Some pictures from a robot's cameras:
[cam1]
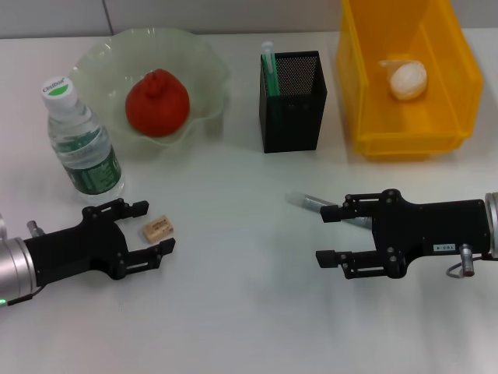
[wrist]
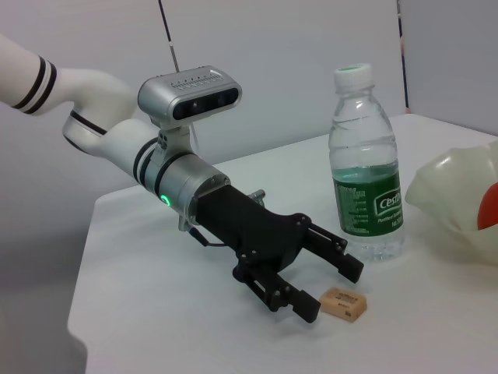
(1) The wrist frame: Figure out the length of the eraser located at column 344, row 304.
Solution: 4 cm.
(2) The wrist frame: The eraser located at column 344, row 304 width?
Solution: 2 cm.
